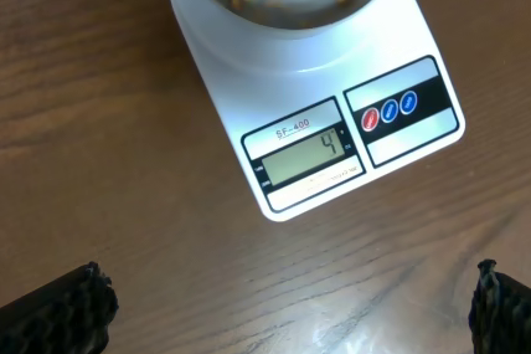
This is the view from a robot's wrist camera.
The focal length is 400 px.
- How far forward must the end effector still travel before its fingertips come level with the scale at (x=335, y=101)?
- 0.181 m.
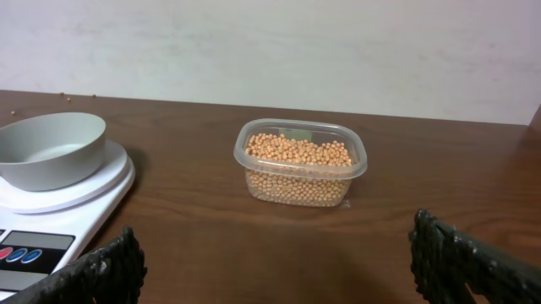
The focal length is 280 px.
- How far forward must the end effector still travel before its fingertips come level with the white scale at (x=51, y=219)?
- 0.154 m.
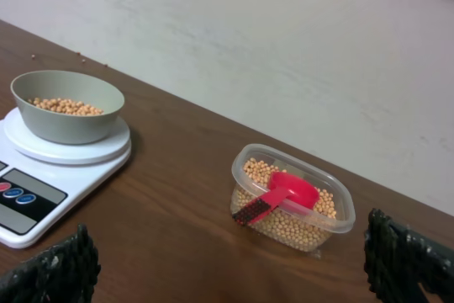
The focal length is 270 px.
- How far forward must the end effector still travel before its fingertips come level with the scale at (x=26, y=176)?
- 0.168 m.
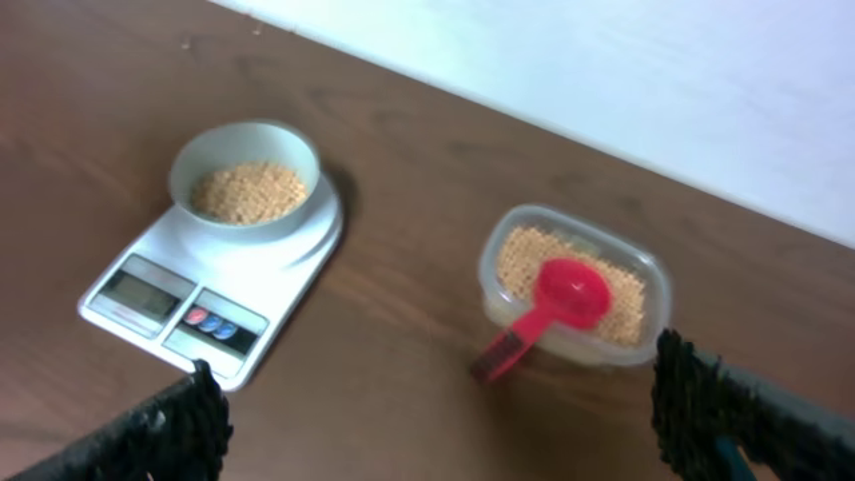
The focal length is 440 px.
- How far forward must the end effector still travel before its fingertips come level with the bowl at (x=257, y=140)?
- 0.334 m.
